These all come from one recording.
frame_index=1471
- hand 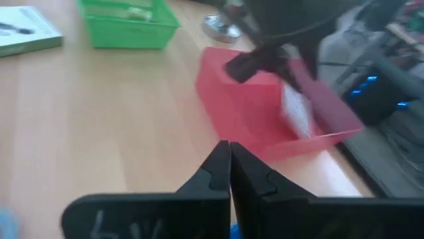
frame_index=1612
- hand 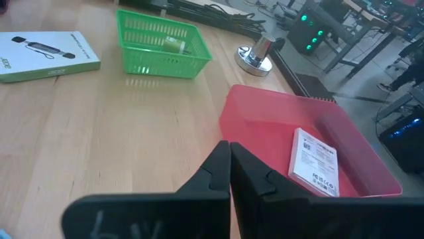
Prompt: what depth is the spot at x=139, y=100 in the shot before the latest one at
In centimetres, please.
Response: 30.6 cm

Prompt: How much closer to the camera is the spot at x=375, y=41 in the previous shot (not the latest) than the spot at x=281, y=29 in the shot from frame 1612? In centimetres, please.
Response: 72.5 cm

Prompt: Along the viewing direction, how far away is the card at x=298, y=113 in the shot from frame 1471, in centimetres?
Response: 38.0 cm

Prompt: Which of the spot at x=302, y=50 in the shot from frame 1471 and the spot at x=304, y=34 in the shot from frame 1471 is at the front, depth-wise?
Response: the spot at x=304, y=34 in the shot from frame 1471

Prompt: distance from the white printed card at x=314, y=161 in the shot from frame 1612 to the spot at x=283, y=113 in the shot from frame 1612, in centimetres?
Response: 10.1 cm

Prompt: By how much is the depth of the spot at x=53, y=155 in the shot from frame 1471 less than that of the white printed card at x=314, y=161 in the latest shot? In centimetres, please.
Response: 15.2 cm

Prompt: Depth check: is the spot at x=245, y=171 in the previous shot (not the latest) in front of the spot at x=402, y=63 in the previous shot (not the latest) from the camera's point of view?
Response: yep

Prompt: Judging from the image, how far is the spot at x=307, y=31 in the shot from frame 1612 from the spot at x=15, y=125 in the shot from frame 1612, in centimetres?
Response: 373.4 cm

